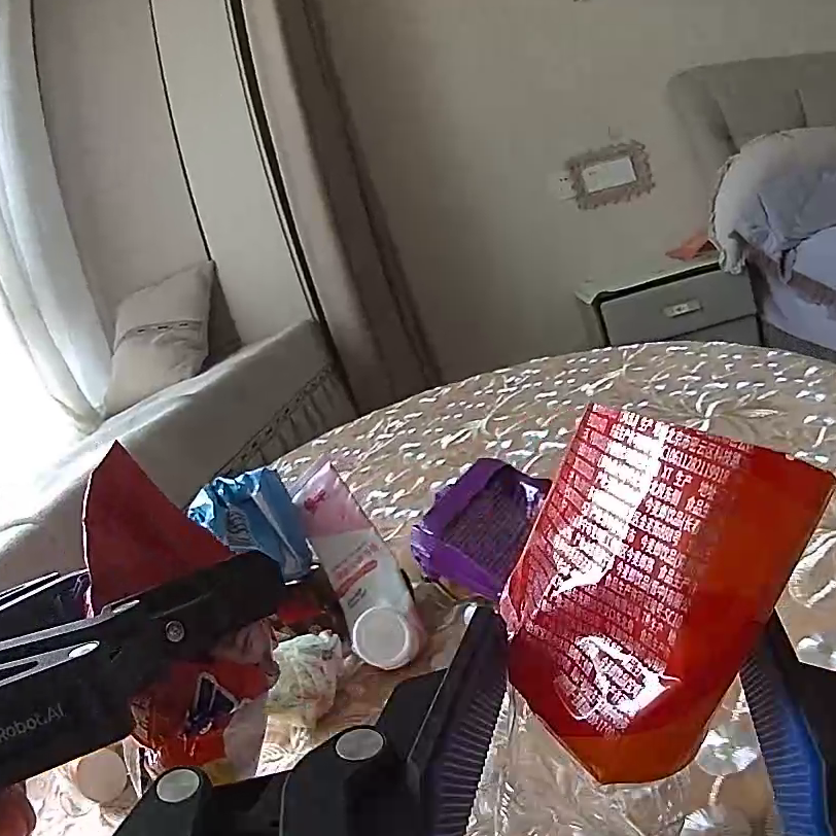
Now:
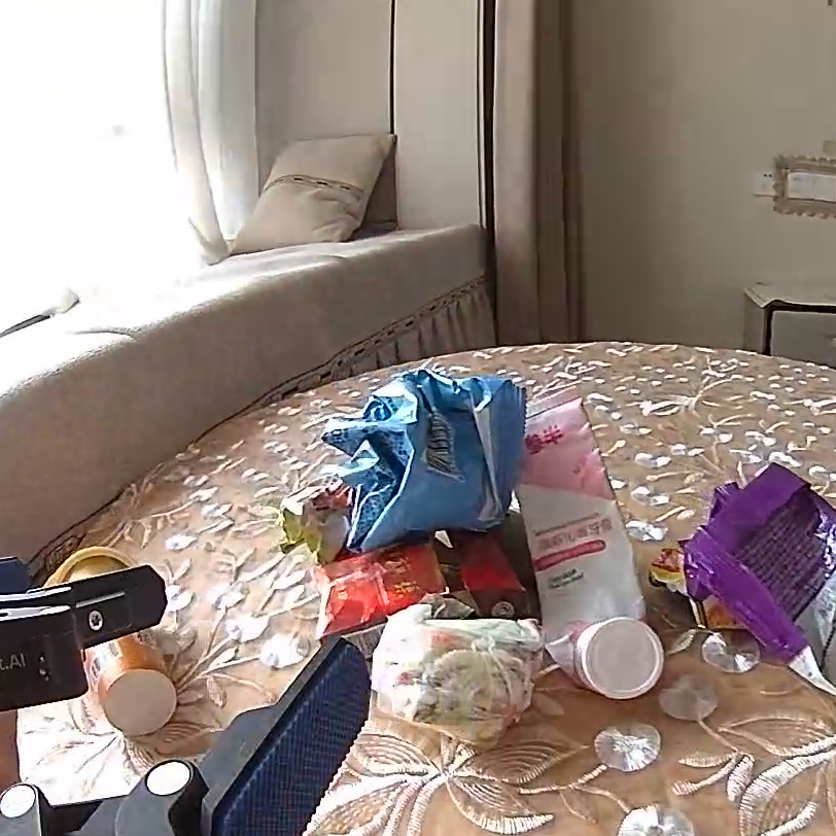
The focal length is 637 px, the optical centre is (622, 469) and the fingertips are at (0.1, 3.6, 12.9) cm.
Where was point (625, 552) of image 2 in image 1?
[389, 563]
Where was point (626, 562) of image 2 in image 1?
[392, 571]
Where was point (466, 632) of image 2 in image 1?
[283, 649]
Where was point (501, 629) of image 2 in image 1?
[302, 640]
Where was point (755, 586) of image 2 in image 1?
[460, 557]
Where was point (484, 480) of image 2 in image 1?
[279, 545]
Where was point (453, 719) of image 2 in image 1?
[281, 708]
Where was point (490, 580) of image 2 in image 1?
[301, 614]
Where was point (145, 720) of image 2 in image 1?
[107, 789]
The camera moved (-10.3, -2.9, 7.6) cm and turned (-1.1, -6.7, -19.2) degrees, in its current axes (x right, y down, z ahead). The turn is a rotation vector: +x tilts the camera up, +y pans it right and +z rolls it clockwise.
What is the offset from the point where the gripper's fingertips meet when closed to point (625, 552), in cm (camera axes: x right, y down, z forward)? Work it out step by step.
Same point in image 1: (389, 563)
Lens distortion: too large to triangulate
Estimated depth ≈ 28.2 cm
Right of the camera = (x − centre x) × depth ÷ focal length = (625 − 622) × 28.2 ÷ 637 = 0.1 cm
Down from the camera = (y − centre y) × depth ÷ focal length = (552 − 469) × 28.2 ÷ 637 = 3.7 cm
From the fingertips = (right, down, depth) − fingertips = (0.1, 3.7, 28.2) − (0.1, 3.6, 12.9) = (0.0, 0.1, 15.3) cm
Between the fingers? no
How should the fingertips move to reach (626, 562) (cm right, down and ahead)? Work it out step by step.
Same point in image 1: (392, 571)
Lens distortion: too large to triangulate
Estimated depth ≈ 27.8 cm
Right of the camera = (x − centre x) × depth ÷ focal length = (626 − 622) × 27.8 ÷ 637 = 0.2 cm
Down from the camera = (y − centre y) × depth ÷ focal length = (562 − 469) × 27.8 ÷ 637 = 4.1 cm
From the fingertips = (right, down, depth) − fingertips = (0.2, 4.1, 27.8) − (0.1, 3.6, 12.9) = (0.1, 0.5, 14.9) cm
Between the fingers? no
